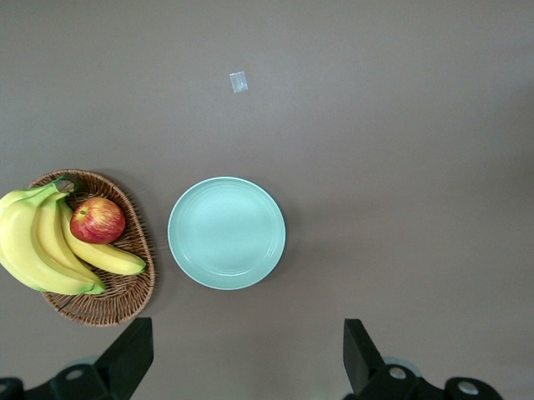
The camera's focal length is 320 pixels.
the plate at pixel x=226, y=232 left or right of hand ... Left.
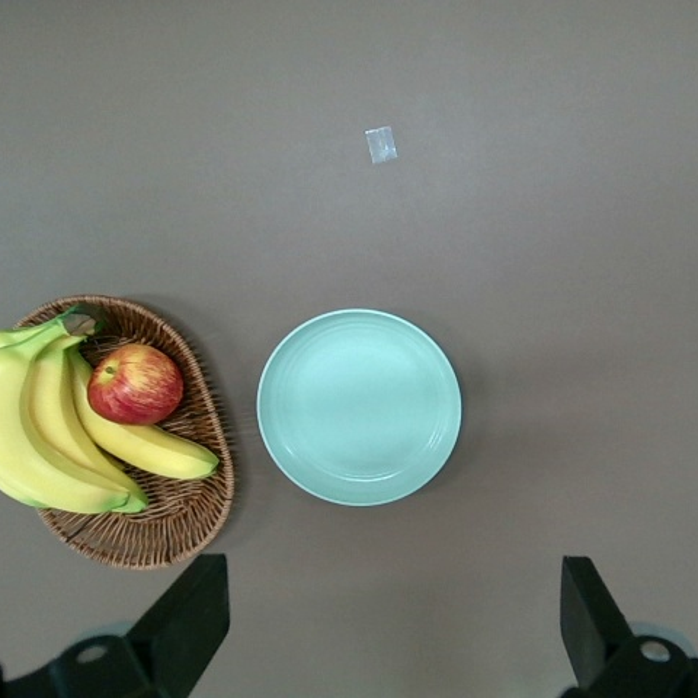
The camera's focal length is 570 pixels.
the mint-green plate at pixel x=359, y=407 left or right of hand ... Left.
